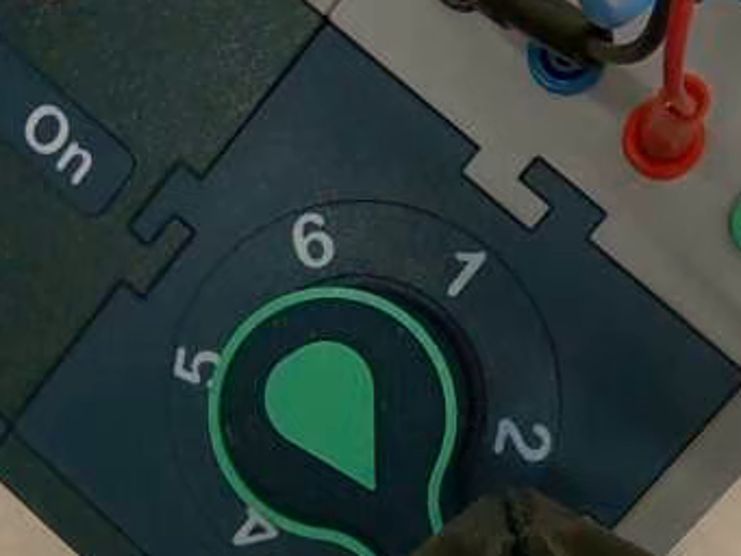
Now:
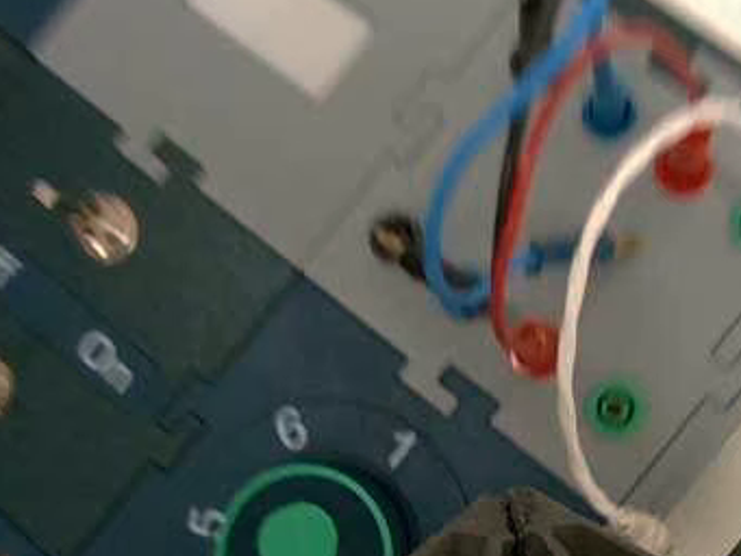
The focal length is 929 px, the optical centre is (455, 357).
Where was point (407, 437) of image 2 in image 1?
[473, 256]
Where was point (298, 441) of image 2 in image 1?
[322, 259]
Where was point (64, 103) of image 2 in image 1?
out of view
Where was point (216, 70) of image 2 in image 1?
out of view
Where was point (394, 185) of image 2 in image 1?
out of view
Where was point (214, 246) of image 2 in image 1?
out of view
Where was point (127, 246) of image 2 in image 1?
out of view
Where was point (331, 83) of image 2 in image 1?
out of view
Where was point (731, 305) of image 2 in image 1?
out of view
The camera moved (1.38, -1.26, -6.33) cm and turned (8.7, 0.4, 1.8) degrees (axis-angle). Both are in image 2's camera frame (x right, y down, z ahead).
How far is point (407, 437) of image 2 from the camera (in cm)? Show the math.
Match in image 1: (473, 256)
Lens distortion: small
Corrected for the turn = (473, 256) rotated by (-8.7, -0.4, -1.8) degrees = (465, 397)
Shift in x = 465 - 407 = 58 px
Pixels from centre = 465 - 455 = 10 px
Depth = (focal length × move right - pixels from centre × move ahead) / shift = (929 × 1.38 - 10 × (-6.33)) / 58 = (1282.02 - (-63.3)) / 58 = 1345.32 / 58 = 23.2 cm
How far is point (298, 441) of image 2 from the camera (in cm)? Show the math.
Match in image 1: (322, 259)
Lens distortion: small
Corrected for the turn = (322, 259) rotated by (-8.7, -0.4, -1.8) degrees = (315, 405)
Shift in y = 405 - 441 = -36 px
Pixels from centre = 405 - 357 = 48 px
Depth = (focal length × move down - pixels from centre × move ahead) / shift = (929 × (-1.26) - 48 × (-6.33)) / (-36) = (-1170.54 - (-303.84)) / (-36) = -866.7 / (-36) = 24.1 cm
